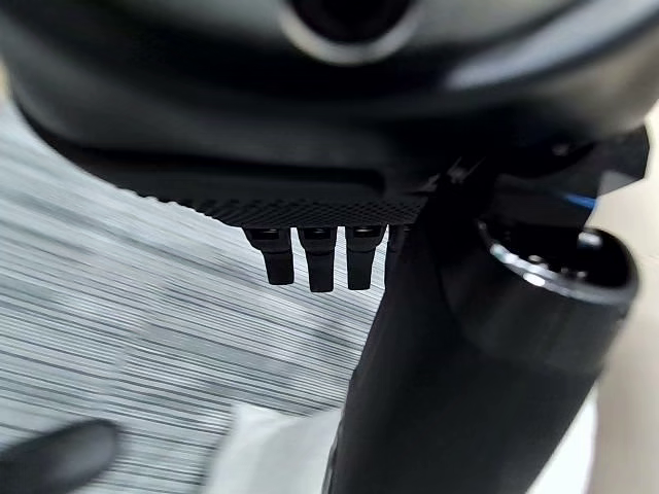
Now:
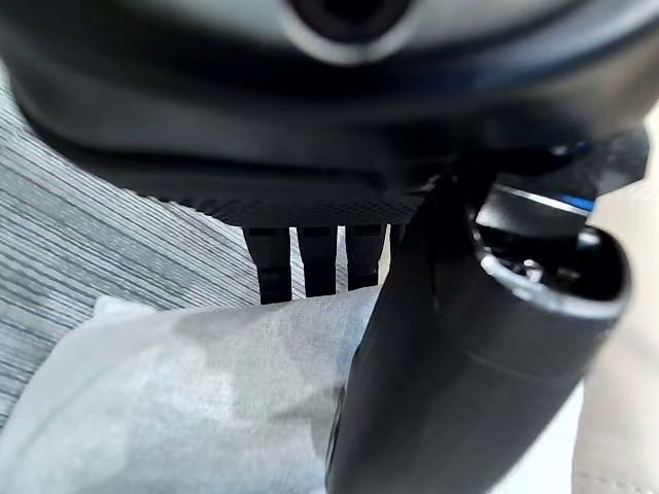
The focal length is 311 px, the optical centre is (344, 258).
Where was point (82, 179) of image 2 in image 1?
[222, 304]
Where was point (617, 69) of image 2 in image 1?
on the gripper
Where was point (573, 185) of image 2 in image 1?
on the gripper
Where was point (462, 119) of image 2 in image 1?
on the gripper
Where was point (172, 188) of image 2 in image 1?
on the gripper
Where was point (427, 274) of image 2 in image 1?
on the gripper
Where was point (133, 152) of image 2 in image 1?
on the gripper
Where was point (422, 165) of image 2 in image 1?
on the gripper
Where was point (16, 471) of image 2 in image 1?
out of view
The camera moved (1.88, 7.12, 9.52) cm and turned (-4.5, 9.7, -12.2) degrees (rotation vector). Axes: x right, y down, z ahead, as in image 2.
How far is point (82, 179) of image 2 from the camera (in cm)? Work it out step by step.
Match in image 1: (222, 304)
Lens distortion: small
With the camera's turn undone = (222, 304) rotated by (4.5, -9.7, 12.2) degrees = (152, 248)
Parallax in x = 152 − 82 = 70 px
Pixels from centre = 152 − 344 = -192 px
Depth = (focal length × move right − pixels from centre × move ahead) ÷ parallax = (311 × 1.88 − (-192) × 9.52) ÷ 70 = (584.68 − (-1827.84)) ÷ 70 = 2412.52 ÷ 70 = 34.5 cm
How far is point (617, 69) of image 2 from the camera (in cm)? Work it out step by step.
Match in image 1: it moves with the camera, so can't triangulate
Depth by eye ≈ 4.7 cm
